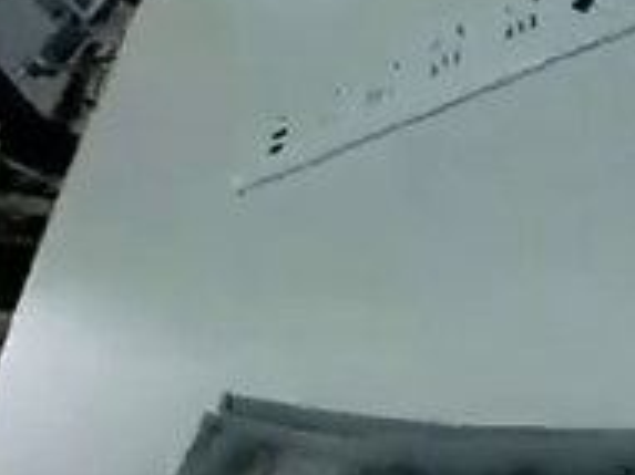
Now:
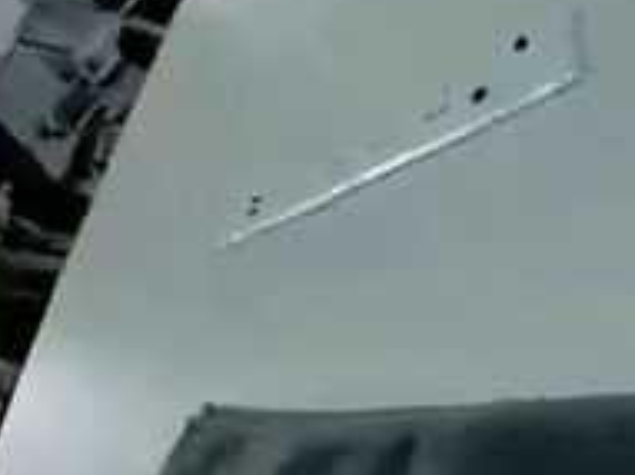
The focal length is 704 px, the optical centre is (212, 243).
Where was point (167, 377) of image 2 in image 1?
[171, 335]
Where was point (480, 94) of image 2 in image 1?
[584, 2]
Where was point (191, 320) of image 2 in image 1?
[201, 281]
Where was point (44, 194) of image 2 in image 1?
[35, 133]
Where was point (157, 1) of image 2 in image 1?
out of view
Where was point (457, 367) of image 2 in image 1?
[583, 370]
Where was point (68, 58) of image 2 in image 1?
out of view
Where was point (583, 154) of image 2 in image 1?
out of view
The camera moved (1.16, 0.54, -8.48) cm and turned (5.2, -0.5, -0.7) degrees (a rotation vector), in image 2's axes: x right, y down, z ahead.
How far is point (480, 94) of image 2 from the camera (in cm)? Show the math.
Same point in image 1: (584, 2)
Lens distortion: too large to triangulate
Depth by eye ≈ 32.1 cm
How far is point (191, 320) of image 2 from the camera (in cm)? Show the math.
Same point in image 1: (201, 281)
Lens distortion: small
Corrected for the turn = (201, 281) rotated by (-5.2, 0.5, 0.7) degrees = (206, 345)
Parallax in y = 345 - 320 = 25 px
Pixels from centre = 345 - 243 = 102 px
Depth = (focal length * move down - pixels from centre * move ahead) / parallax = (704 * 0.54 - 102 * (-8.48)) / 25 = (380.16 - (-864.96)) / 25 = 1245.12 / 25 = 49.8 cm
